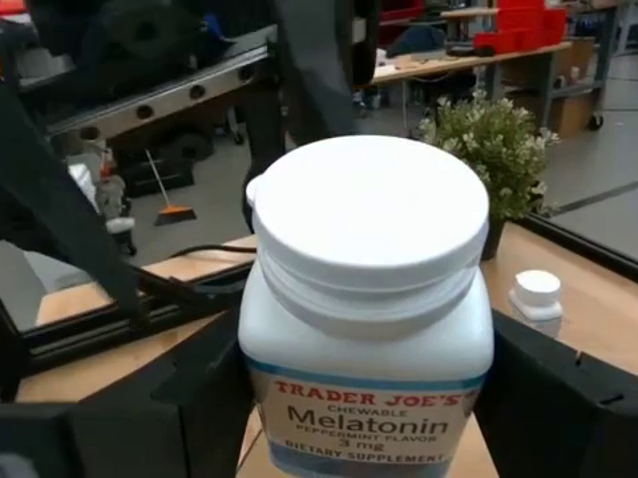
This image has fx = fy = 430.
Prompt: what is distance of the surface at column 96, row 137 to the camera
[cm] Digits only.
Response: 15.0

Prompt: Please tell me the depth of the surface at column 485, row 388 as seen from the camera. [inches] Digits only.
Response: 3.4

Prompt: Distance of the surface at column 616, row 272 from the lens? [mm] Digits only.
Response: 547

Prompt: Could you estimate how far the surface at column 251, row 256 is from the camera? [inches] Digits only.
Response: 26.2

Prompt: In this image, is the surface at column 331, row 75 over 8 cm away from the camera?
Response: Yes

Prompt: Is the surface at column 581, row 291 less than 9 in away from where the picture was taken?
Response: No

